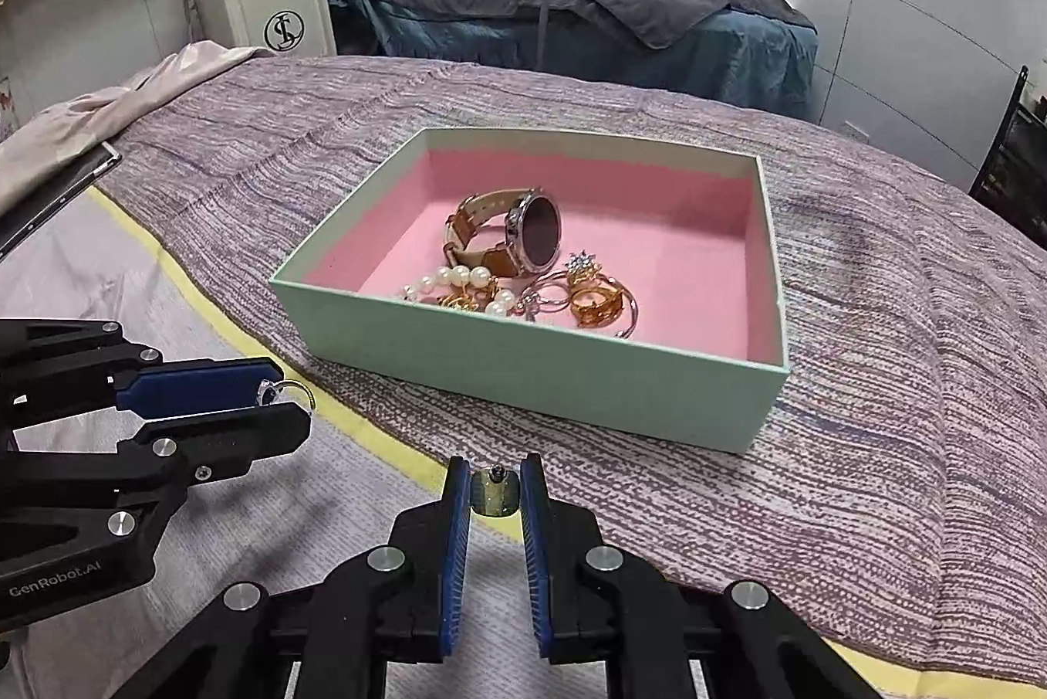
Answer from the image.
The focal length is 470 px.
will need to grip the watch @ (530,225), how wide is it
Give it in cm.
6 centimeters
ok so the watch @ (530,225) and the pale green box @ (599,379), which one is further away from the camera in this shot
the watch
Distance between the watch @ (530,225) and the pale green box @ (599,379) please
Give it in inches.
4 inches
